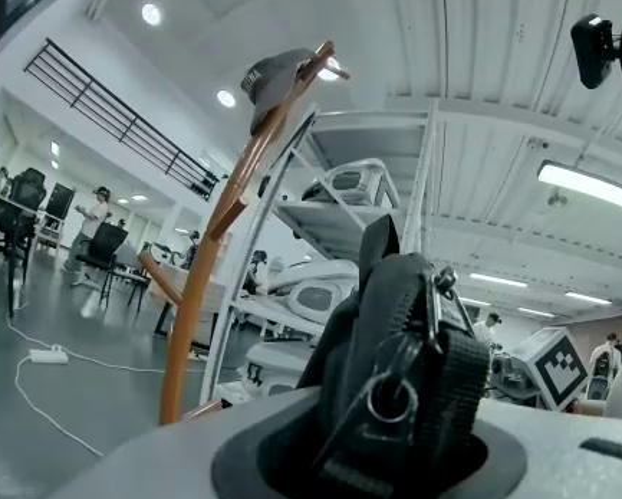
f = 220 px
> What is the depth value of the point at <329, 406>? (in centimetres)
7 centimetres
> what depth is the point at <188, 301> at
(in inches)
12 inches
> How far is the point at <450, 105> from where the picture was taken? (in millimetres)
1350 millimetres
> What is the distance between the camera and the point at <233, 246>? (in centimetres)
521 centimetres
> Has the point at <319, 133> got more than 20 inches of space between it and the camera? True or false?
true
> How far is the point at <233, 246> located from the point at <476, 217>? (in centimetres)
496 centimetres
